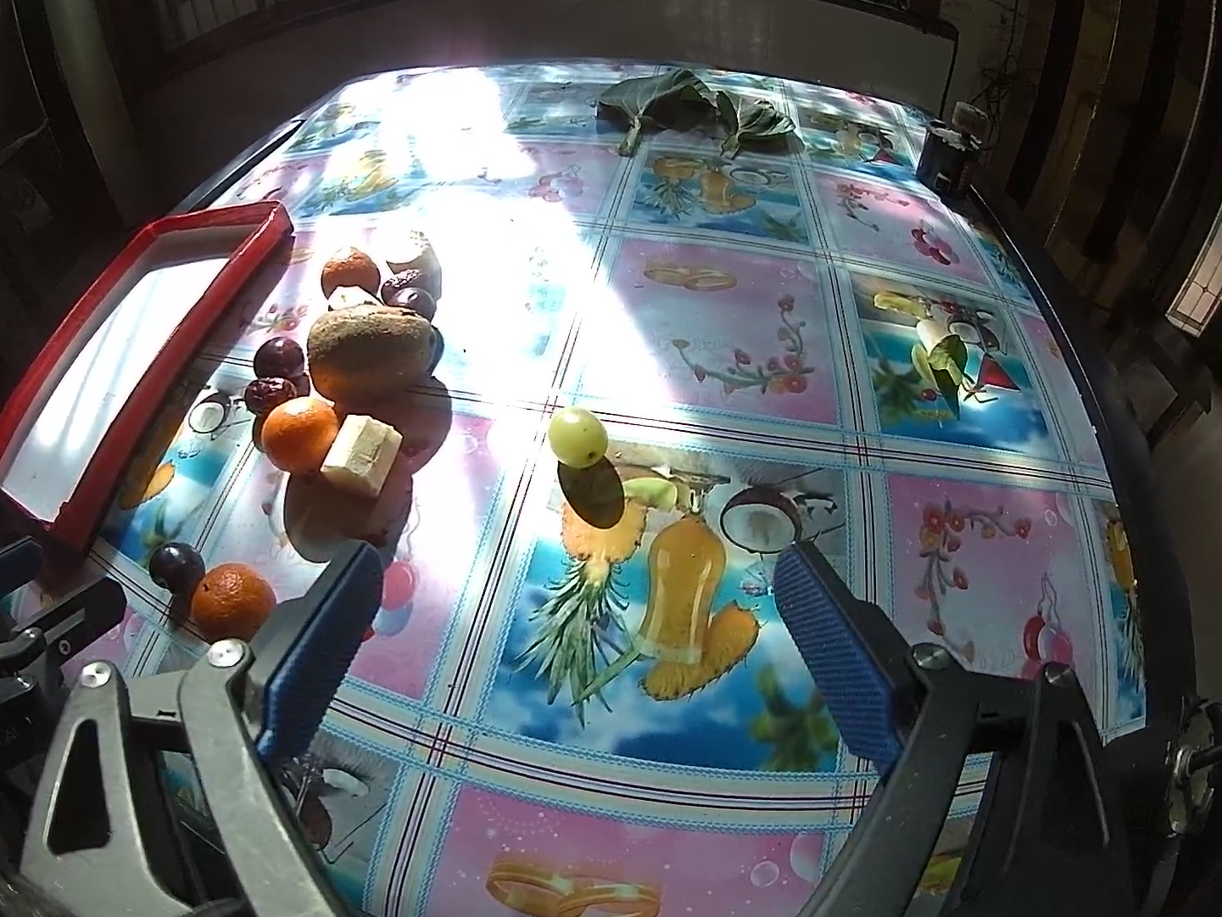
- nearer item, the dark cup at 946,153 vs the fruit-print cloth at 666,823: fruit-print cloth
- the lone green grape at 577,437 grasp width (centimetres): 2.3
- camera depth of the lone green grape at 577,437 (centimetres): 20.4
